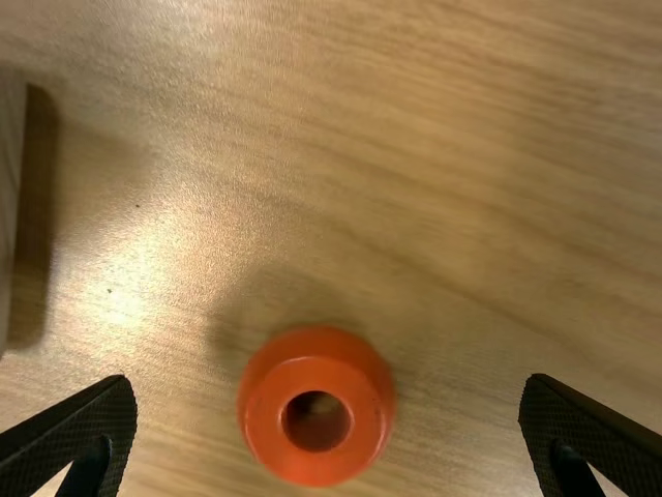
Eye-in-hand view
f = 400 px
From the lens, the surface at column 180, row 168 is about 11 centimetres away.
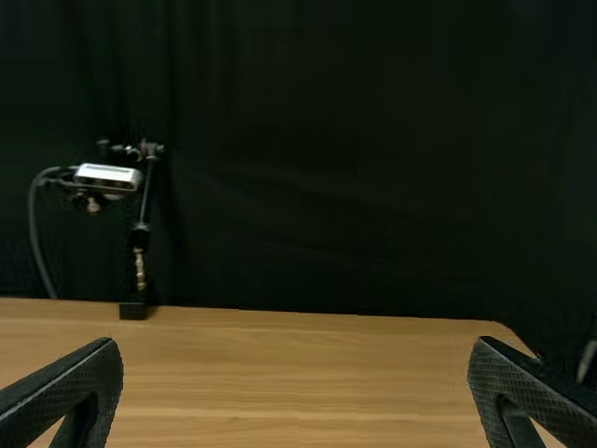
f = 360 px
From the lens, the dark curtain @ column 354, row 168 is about 69 centimetres away.
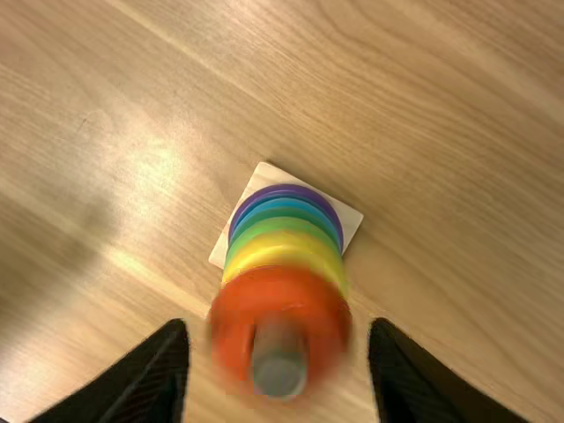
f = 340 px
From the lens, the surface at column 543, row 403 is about 28 centimetres away.
